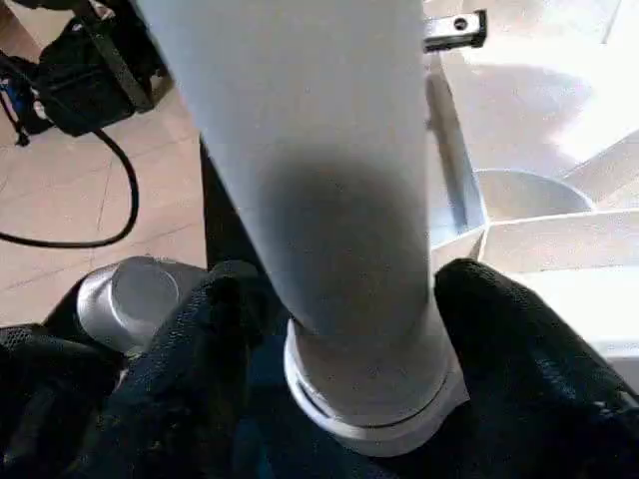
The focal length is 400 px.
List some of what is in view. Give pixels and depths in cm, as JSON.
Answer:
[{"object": "leg", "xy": [319, 199], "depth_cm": 6.8}]

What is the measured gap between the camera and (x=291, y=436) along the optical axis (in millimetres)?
168

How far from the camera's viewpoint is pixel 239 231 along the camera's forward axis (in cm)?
25.5

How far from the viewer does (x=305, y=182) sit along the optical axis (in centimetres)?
6.6

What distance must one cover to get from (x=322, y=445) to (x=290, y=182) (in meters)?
0.137

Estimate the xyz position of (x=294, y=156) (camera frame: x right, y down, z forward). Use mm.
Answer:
(-4, -14, 63)

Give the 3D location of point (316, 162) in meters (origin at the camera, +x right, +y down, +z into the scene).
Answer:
(-0.001, -0.013, 0.064)

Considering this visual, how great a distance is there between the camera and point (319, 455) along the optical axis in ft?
0.534

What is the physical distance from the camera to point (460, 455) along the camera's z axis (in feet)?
0.508

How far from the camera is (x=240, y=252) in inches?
9.53

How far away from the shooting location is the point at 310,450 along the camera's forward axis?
16.5 cm

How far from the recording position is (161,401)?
6.4 cm
